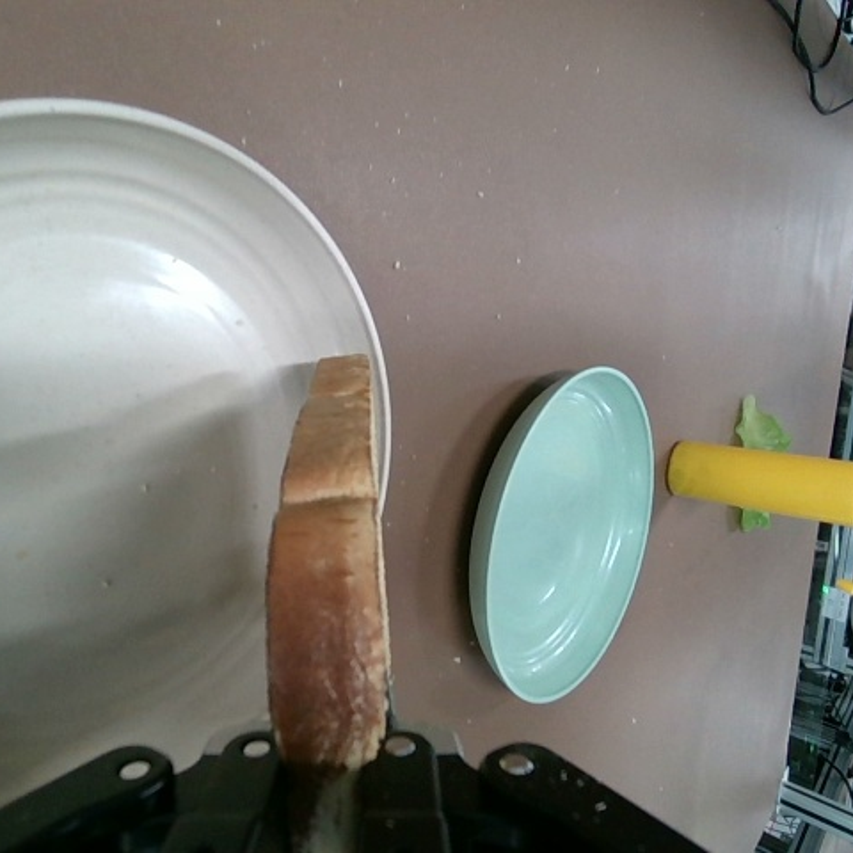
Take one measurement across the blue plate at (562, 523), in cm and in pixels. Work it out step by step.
Actual size ≈ 19.3 cm
Edges: (519, 695), (601, 369)
Size in the image = √((601 − 519)² + (695 − 369)²) = 336 px
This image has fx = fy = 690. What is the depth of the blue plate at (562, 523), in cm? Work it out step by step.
Distance = focal length × actual size / size in the image = 690 × 19.3 / 336 = 39.6 cm
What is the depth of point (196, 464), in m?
0.226
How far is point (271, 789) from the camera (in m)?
0.105
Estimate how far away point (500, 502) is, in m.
0.342
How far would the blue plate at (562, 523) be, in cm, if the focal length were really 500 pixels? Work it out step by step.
Distance = focal length × actual size / size in the image = 500 × 19.3 / 336 = 28.7 cm
